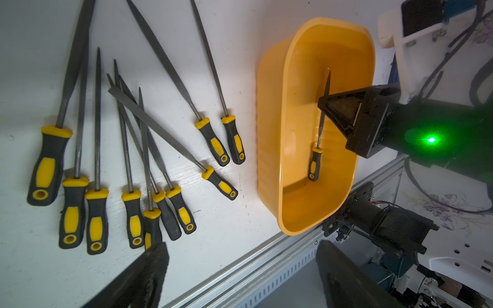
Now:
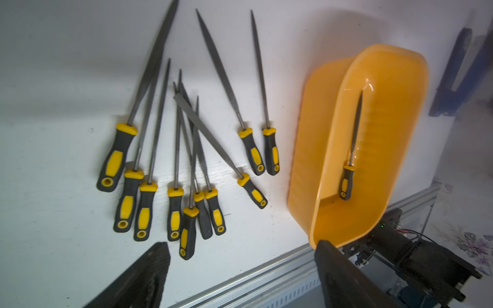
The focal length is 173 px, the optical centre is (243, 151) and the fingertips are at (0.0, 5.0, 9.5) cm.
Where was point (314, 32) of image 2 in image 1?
[261, 12]
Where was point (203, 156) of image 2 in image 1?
[158, 154]
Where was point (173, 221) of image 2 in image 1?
[132, 227]
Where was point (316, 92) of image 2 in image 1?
[268, 73]
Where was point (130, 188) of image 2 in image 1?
[73, 197]
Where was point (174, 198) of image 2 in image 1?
[130, 202]
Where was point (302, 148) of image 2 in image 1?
[262, 134]
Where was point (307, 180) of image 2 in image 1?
[271, 167]
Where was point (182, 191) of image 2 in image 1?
[140, 194]
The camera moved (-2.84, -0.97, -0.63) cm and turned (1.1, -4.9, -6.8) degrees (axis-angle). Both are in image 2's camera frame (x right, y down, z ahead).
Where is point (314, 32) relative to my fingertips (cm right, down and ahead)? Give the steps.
Same point in image 1: (261, 12)
Lens distortion: small, but non-square pixels can throw off triangulation
Depth ≈ 21.0 cm
Right of the camera ≈ 8.7 cm
Down from the camera ≈ -13.6 cm
Offset = (right, down, depth) − fingertips = (8.7, -13.6, 21.0) − (0.0, 5.0, 9.5) = (8.7, -18.6, 11.5) cm
Between the fingers? no
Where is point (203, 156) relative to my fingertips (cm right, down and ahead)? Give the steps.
Same point in image 1: (158, 154)
Lens distortion: small
Corrected for the turn = (158, 154) rotated by (-1.1, 4.9, 6.8) degrees = (176, 148)
Disparity in x = 176 − 203 = -27 px
Pixels from centre = 176 − 243 = -67 px
Depth = (focal length × move right − pixels from centre × move ahead) ÷ disparity = (173 × (-2.84) − (-67) × (-0.63)) ÷ (-27) = (-491.32 − 42.21) ÷ (-27) = -533.53 ÷ (-27) = 19.8 cm
Right of the camera = (x − centre x) × depth ÷ focal length = (203 − 243) × 19.8 ÷ 173 = -4.6 cm
Down from the camera = (y − centre y) × depth ÷ focal length = (156 − 151) × 19.8 ÷ 173 = 0.6 cm
Offset = (right, down, depth) − fingertips = (-4.6, 0.6, 19.8) − (0.0, 5.0, 9.5) = (-4.6, -4.4, 10.3) cm
Between the fingers? no
